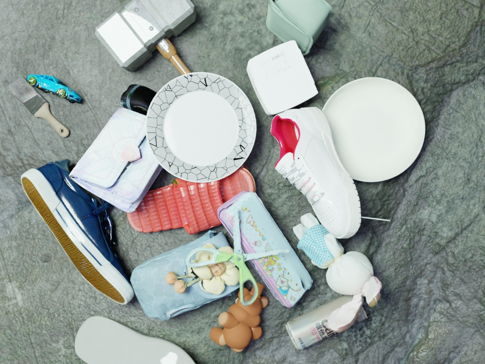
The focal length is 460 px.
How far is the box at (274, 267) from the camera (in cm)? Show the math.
Edge pixels: (231, 198), (301, 297)
True size parallel to the image plane ≈ 21.0 cm
Apparent size = √((301 − 231)² + (297 − 198)²) = 121 px
Depth = focal length × true size ÷ apparent size = 460 × 21.0 ÷ 121 = 79.8 cm
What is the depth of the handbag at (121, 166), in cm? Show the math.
Edge pixels: (145, 115), (90, 192)
True size parallel to the image plane ≈ 16.5 cm
Apparent size = √((145 − 90)² + (192 − 115)²) = 95 px
Depth = focal length × true size ÷ apparent size = 460 × 16.5 ÷ 95 = 79.9 cm
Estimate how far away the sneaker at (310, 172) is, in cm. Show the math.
Edge pixels: (288, 109), (345, 238)
True size parallel to the image plane ≈ 23.3 cm
Apparent size = √((345 − 288)² + (238 − 109)²) = 141 px
Depth = focal length × true size ÷ apparent size = 460 × 23.3 ÷ 141 = 76.0 cm
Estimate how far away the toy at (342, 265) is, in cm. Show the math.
Edge pixels: (306, 213), (348, 328)
True size parallel to the image plane ≈ 21.2 cm
Apparent size = √((348 − 306)² + (328 − 213)²) = 122 px
Depth = focal length × true size ÷ apparent size = 460 × 21.2 ÷ 122 = 79.9 cm
